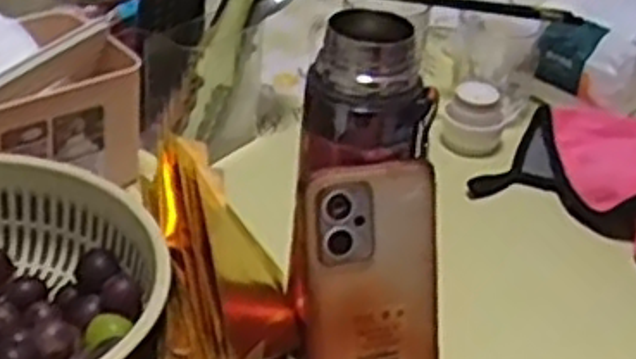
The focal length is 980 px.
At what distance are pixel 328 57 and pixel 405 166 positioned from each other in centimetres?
6.8

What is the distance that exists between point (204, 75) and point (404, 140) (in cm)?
26.7

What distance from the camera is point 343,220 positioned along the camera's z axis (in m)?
0.497

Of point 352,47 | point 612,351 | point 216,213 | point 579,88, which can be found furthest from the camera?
point 579,88

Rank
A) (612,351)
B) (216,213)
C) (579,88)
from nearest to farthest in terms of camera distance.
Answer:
1. (216,213)
2. (612,351)
3. (579,88)

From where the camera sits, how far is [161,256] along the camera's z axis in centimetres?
56.5

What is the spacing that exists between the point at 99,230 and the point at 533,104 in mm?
429

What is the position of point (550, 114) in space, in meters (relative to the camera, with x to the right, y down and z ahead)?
(0.198, -0.055, 0.828)

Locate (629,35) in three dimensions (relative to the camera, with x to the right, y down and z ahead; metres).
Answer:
(0.275, -0.127, 0.856)

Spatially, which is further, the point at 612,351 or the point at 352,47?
the point at 612,351

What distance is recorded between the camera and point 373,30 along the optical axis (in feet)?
1.679

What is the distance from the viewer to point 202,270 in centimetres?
53.5

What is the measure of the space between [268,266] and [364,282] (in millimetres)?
126

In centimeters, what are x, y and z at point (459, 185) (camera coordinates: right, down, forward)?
(11.0, 0.5, 76.3)

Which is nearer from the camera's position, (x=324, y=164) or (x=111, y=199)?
(x=324, y=164)

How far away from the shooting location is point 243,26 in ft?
2.473

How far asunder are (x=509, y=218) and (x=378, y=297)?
0.910 feet

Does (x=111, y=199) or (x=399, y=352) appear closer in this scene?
(x=399, y=352)

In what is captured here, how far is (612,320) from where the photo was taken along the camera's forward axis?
0.720 meters

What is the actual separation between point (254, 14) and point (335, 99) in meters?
0.285

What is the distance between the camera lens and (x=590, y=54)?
0.850 m

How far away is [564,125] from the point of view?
0.847 m

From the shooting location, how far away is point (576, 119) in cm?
84.7
